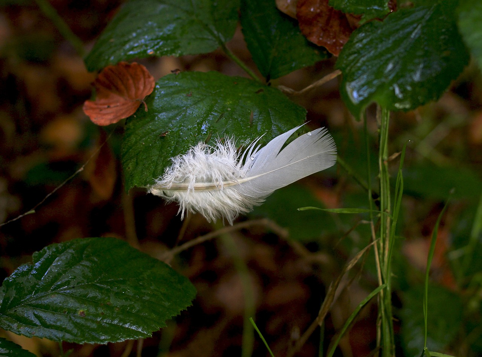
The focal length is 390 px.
[request] How far does the white feather lie from the point of view of this shot? (Unit: inches)
[reply] 5.9 in
[request] How much jaw opening does the white feather require? (Unit: inches)
[reply] 1.1 in
[request] What's the real length of the white feather, longest dimension? (Unit: inches)
[reply] 2.9 in
